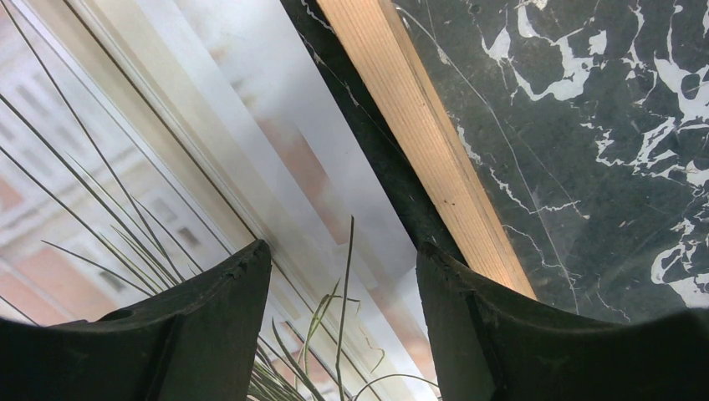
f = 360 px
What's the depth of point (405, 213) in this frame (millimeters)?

149 millimeters

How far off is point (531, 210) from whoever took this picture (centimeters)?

15.1 centimeters

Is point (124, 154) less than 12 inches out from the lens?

yes

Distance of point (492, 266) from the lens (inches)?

6.1 inches

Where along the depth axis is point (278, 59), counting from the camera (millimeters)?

118 millimeters

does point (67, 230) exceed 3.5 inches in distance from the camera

yes

